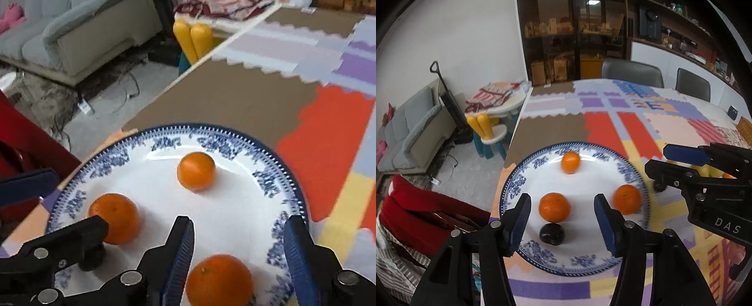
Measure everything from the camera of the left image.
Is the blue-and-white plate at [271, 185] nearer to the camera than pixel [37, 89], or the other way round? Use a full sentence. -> Comparing pixel [37, 89] and the blue-and-white plate at [271, 185], the smaller distance from the camera belongs to the blue-and-white plate at [271, 185].
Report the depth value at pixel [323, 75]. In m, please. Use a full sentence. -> In this image, the depth of pixel [323, 75] is roughly 0.324 m.
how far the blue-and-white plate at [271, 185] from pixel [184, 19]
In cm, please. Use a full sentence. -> Measured point to point, the blue-and-white plate at [271, 185] and pixel [184, 19] are 113.1 cm apart.
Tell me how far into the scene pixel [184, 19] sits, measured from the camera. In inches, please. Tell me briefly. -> The range from the camera to pixel [184, 19] is 46.1 in.
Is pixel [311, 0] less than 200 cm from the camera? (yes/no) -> Yes.
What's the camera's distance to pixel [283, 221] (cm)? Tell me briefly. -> In camera coordinates, pixel [283, 221] has a depth of 19.5 cm.
